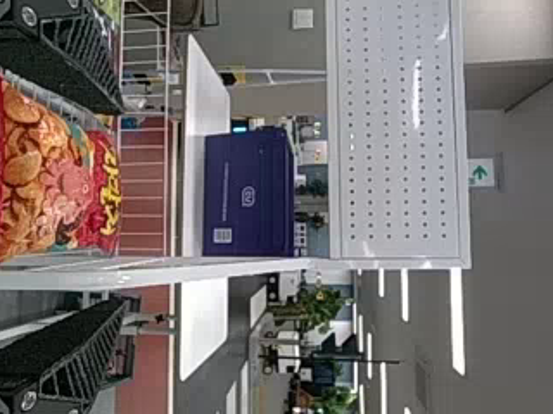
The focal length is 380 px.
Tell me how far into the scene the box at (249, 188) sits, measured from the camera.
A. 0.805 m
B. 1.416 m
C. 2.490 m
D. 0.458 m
B. 1.416 m

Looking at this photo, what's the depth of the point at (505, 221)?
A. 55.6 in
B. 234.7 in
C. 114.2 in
C. 114.2 in

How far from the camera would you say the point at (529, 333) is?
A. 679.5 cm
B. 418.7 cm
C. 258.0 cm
C. 258.0 cm

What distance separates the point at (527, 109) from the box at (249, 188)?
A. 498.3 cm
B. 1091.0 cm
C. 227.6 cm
C. 227.6 cm

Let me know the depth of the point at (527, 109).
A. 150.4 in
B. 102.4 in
B. 102.4 in

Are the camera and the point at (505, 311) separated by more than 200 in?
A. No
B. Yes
A. No

